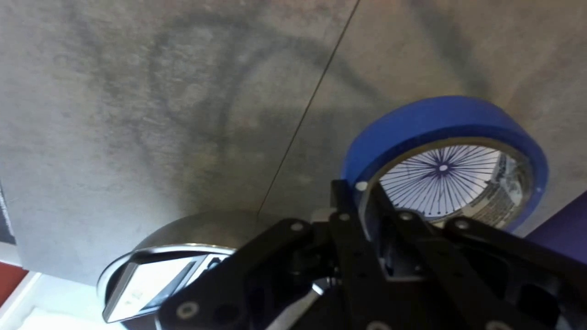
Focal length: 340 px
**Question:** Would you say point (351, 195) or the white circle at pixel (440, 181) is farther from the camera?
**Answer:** the white circle at pixel (440, 181)

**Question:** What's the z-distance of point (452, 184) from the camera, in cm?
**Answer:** ~25.6 cm

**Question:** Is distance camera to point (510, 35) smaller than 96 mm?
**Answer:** nope

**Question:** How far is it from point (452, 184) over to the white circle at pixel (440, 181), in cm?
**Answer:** ~0.9 cm

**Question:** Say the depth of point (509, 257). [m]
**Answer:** ~0.104 m

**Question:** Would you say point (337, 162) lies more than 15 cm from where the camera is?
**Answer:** yep

